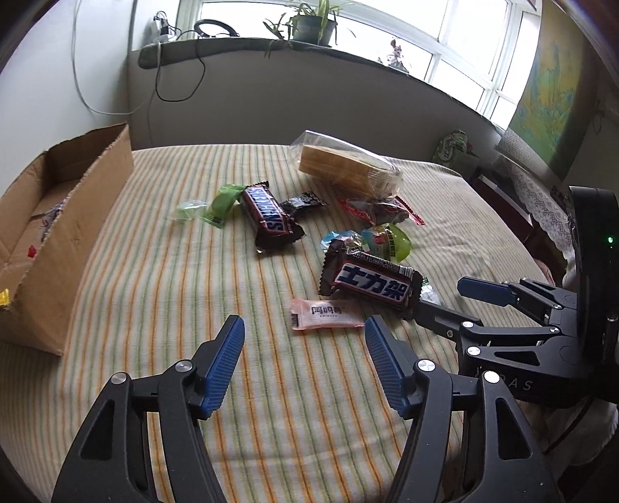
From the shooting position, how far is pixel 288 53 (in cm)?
48.2

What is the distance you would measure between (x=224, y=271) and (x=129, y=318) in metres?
0.078

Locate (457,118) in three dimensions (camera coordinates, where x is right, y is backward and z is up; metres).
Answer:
(0.629, -0.708, 0.570)

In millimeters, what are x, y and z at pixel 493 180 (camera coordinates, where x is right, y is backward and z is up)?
(861, -796, 349)

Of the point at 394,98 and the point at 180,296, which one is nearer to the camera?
the point at 180,296

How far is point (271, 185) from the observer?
25.3cm

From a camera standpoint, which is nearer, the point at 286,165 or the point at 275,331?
the point at 275,331

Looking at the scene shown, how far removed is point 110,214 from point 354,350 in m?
0.254

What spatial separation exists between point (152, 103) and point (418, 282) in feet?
2.523

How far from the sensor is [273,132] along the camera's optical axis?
656 millimetres

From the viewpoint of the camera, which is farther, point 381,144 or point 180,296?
point 381,144

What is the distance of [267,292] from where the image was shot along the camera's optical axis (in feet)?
0.524

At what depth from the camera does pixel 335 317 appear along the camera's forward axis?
0.491 feet

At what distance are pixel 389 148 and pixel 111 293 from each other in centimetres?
90.2

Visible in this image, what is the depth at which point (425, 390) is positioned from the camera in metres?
0.062

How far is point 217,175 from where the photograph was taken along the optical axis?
249 mm

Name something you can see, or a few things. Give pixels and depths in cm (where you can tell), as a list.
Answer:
- bread bag (346, 166): 22.1 cm
- pink sachet (326, 313): 15.1 cm
- striped cloth (193, 293): 14.6 cm
- big Snickers (372, 282): 15.7 cm
- box (67, 231)

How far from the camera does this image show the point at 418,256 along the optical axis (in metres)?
0.219
